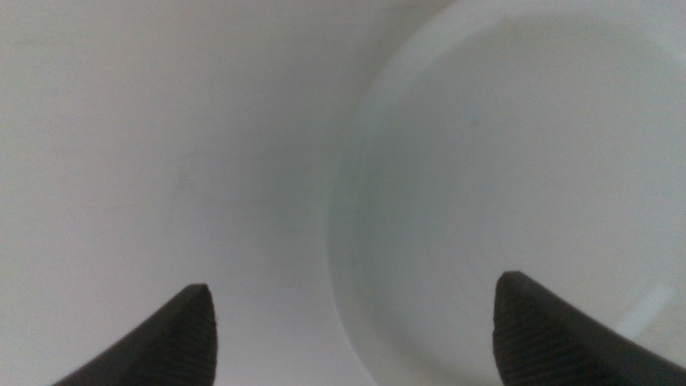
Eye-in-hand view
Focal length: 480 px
range the white bowl at pixel (515,193) to pixel (418,115) (centimeters) = 5.1
direct distance pixel (452,245)–pixel (127,219) (centimeters) = 12.7
pixel (599,302)–pixel (346,108) distance (centimeters) = 13.4
camera range to pixel (418,115) (centimeters) = 18.9
spatial distance pixel (387,132) to pixel (85,359) (centimeters) = 14.6
range to pixel (85,359) (centimeters) = 18.8
the white bowl at pixel (515,193) distance to camera (centimeters) = 19.7
pixel (452,245) depth from viewpoint (centimeters) = 19.7
